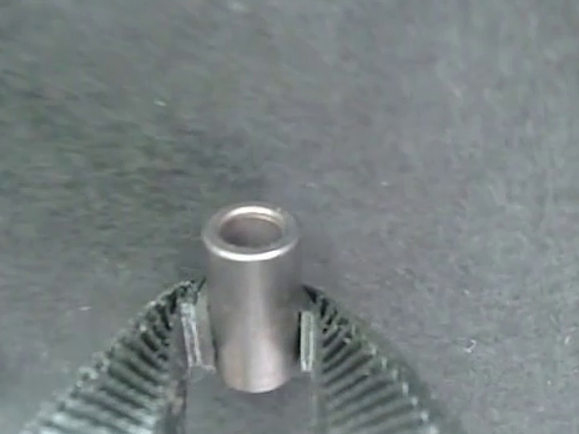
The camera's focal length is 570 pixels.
The depth of the point at column 538, row 225 is 13.4cm.
The distance from the camera to the point at column 443, row 260 is 13.7cm.
Given the point at column 346, row 191 and the point at column 41, row 377, the farther one from the lens is the point at column 41, row 377.
From the point at column 538, row 225 to the sleeve at pixel column 248, row 272 it is 7.1cm.
From the viewpoint of this photo, the sleeve at pixel column 248, row 272 is 10.4cm away.
From where the picture was taken, the point at column 41, row 287 is about 14.0cm away.
